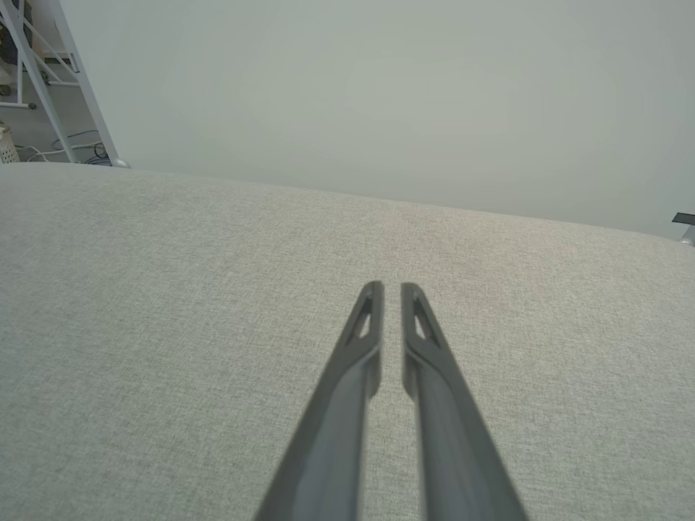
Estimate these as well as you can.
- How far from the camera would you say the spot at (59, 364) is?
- approx. 0.256 m
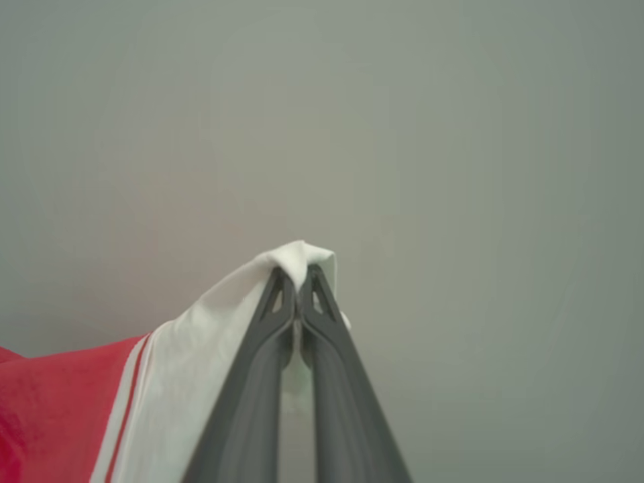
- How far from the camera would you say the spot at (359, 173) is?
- approx. 0.294 m
